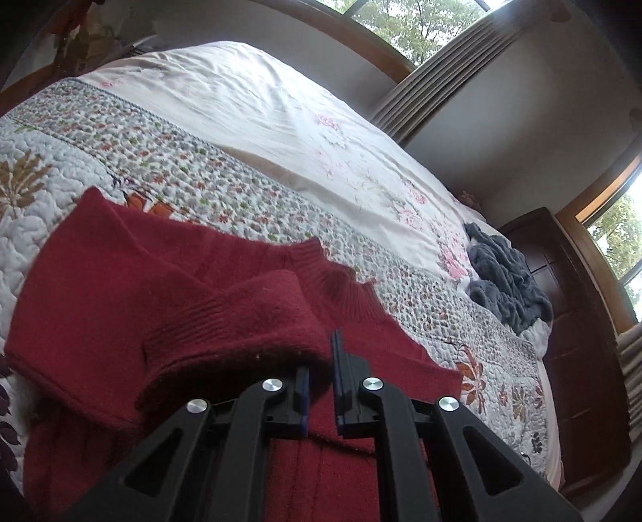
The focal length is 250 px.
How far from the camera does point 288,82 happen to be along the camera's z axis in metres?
0.694

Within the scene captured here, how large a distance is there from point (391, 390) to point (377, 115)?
162.7 centimetres

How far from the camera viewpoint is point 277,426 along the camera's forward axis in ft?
0.207

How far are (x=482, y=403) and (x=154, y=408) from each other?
521 millimetres

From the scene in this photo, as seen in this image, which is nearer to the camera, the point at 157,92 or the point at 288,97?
the point at 157,92

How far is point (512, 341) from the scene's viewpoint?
63.9 centimetres

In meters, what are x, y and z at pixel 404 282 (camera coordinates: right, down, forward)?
(0.161, 0.017, 0.456)

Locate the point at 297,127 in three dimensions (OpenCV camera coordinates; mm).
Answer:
(-57, -357, 530)

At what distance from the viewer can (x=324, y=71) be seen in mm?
1192

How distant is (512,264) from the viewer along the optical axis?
2.664ft

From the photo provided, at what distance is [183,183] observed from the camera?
10.08 inches

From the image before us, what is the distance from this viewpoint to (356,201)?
508mm

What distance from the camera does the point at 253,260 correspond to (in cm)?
25.4

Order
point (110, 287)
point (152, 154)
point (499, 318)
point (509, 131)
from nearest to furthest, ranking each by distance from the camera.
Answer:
point (110, 287)
point (152, 154)
point (499, 318)
point (509, 131)

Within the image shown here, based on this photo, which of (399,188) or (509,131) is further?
(509,131)

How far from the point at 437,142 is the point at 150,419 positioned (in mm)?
1854

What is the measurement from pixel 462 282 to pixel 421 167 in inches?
30.22
